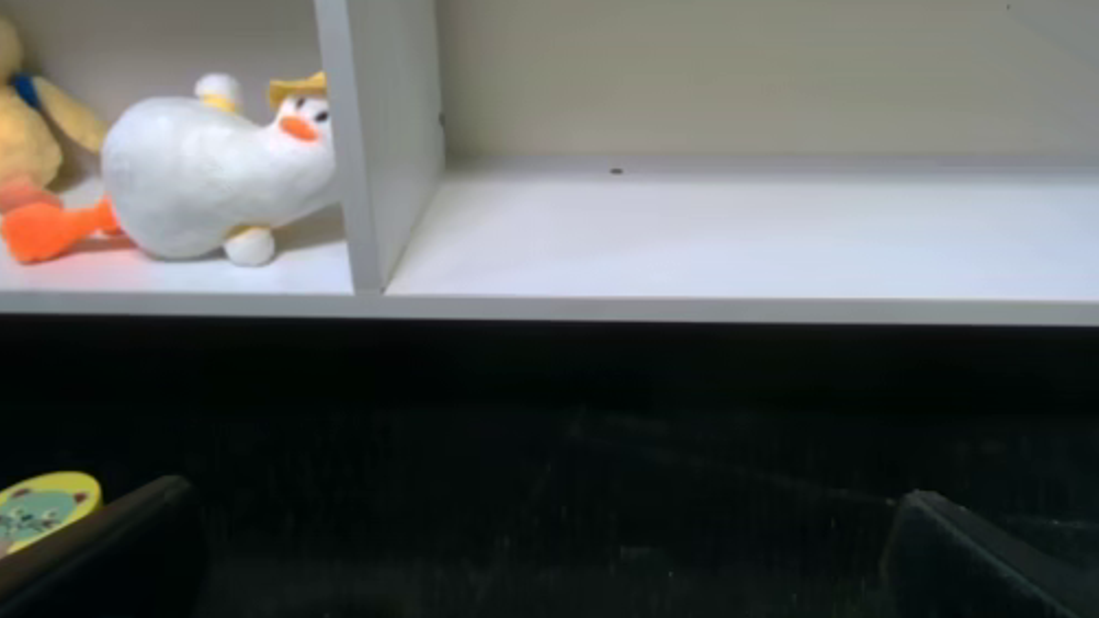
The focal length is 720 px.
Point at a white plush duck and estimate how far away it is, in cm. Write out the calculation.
Position in the image: (211, 178)
Edge pixels: (165, 100), (169, 258)
Apparent span = √((169 − 165)² + (258 − 100)²) = 158 px
Physical span ≈ 7.5 cm
Depth = focal length × physical span ÷ apparent span = 720 × 7.5 ÷ 158 = 34.2 cm
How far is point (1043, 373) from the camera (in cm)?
38.2
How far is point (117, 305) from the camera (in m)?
0.326
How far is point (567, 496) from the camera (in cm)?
32.2
